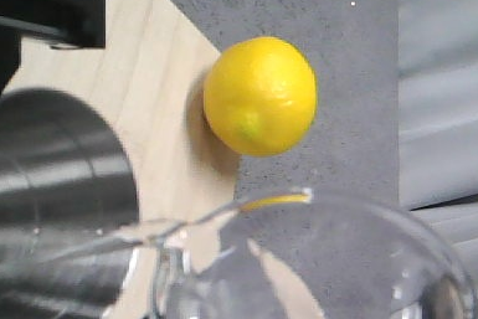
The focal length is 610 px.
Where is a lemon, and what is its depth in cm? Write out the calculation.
Pixel: (260, 86)
Edge pixels: (260, 37), (260, 155)
Size in the image = 155 - 37 = 118 px
Physical size ≈ 6.7 cm
Depth = focal length * physical size / size in the image = 610 * 6.7 / 118 = 34.6 cm
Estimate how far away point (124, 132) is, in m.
0.302
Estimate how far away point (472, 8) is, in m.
0.771
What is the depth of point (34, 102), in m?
0.112
